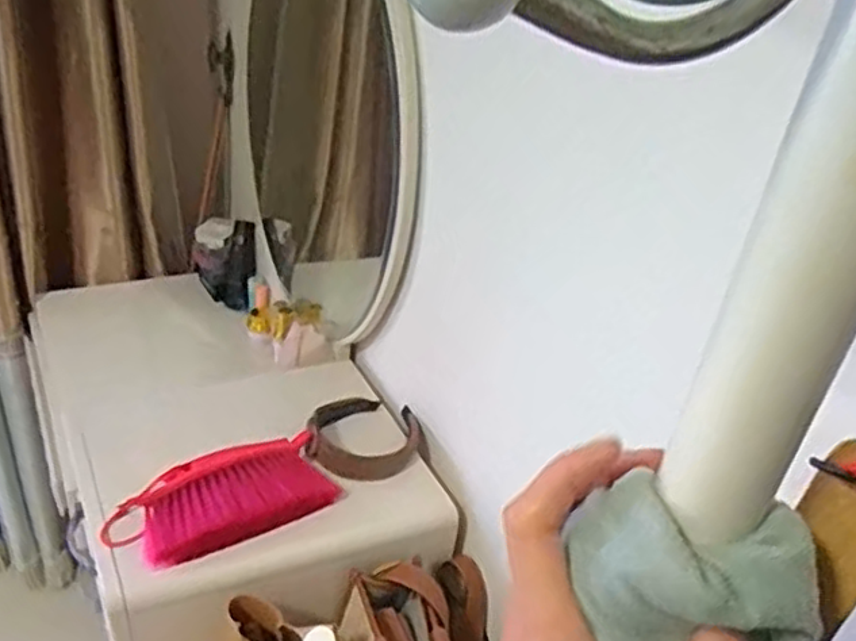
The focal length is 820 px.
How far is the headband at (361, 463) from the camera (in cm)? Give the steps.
Edges: (309, 440), (425, 440)
Actual size across the view ≈ 14.5 cm
Size in the image = 425 − 309 = 116 px
Distance = focal length × actual size ÷ size in the image = 820 × 14.5 ÷ 116 = 102.5 cm
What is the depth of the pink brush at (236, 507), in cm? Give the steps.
Edges: (103, 544), (315, 465)
Actual size across the view ≈ 25.2 cm
Size in the image = √((315 − 103)² + (544 − 465)²) = 226 px
Distance = focal length × actual size ÷ size in the image = 820 × 25.2 ÷ 226 = 91.4 cm
